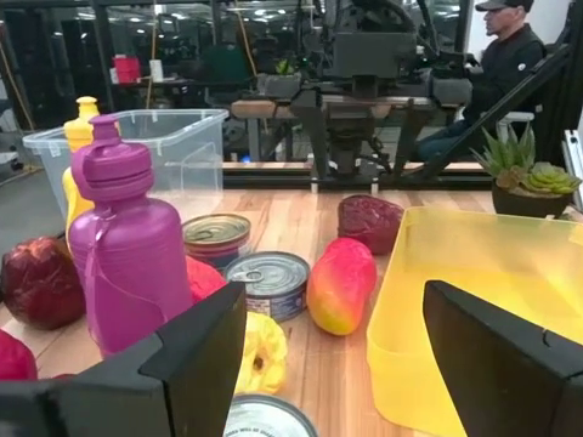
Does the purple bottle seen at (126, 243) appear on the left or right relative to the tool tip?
From what I can see, left.
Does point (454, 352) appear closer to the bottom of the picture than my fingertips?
Yes.
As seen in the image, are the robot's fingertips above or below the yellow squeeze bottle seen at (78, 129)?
The robot's fingertips appear below the yellow squeeze bottle seen at (78, 129) in the image.
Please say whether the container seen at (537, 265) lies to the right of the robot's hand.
Yes.
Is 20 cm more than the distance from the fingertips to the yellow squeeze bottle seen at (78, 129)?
No.
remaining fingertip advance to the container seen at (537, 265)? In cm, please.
About 28.2 cm.
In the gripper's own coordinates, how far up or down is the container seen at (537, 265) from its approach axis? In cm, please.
The gripper should go 13.1 cm down.
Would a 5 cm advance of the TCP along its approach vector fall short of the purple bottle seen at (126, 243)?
Yes.
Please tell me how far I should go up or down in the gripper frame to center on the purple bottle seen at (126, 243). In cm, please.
Move the gripper 3.7 cm down.
